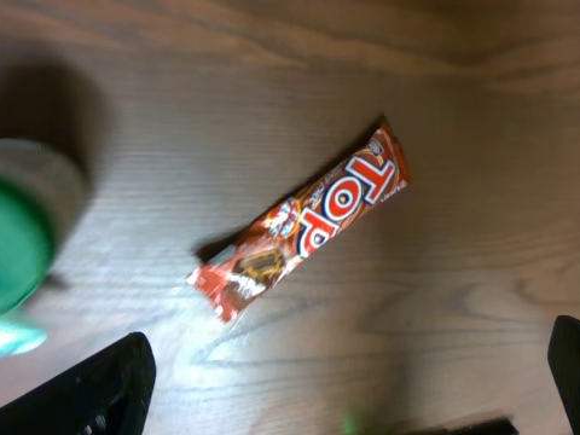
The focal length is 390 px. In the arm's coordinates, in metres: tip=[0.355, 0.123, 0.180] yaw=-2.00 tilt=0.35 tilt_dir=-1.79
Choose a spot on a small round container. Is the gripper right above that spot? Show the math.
Small round container: at (22, 185)
Going straight down, the gripper lands at: (247, 171)
Error right in the picture: about -0.103 m
Error up in the picture: about 0.018 m (as if seen from straight overhead; perspective puts the point's pixel below the landing spot)
Picture right, in the arm's axes = (cos(yaw), sin(yaw)) = (cos(-2.00), sin(-2.00)) = (-0.416, -0.909)
Picture up, in the arm's axes = (-sin(yaw), cos(yaw)) = (0.909, -0.416)
Move = error right * picture right + error up * picture up = -0.103 * (-0.416, -0.909) + 0.018 * (0.909, -0.416) = (0.059, 0.086) m
Target = tip + move = (0.355, 0.123) + (0.059, 0.086) = (0.414, 0.209) m
Length of the move = sqrt(0.059^2 + 0.086^2) = 0.104 m
Lined up (within 0.02 m)? 0.104 >= 0.02, so no
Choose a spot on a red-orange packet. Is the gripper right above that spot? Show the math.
Red-orange packet: at (290, 231)
Going straight down, the gripper lands at: (247, 171)
Error right in the picture: about 0.025 m
Error up in the picture: about -0.041 m
Picture right, in the arm's axes = (cos(yaw), sin(yaw)) = (cos(-2.00), sin(-2.00)) = (-0.416, -0.909)
Picture up, in the arm's axes = (-sin(yaw), cos(yaw)) = (0.909, -0.416)
Move = error right * picture right + error up * picture up = 0.025 * (-0.416, -0.909) + (-0.041) * (0.909, -0.416) = (-0.048, -0.006) m
Target = tip + move = (0.355, 0.123) + (-0.048, -0.006) = (0.307, 0.117) m
Length of the move = sqrt((-0.048)^2 + (-0.006)^2) = 0.048 m
Lined up (within 0.02 m)? 0.048 >= 0.02, so no
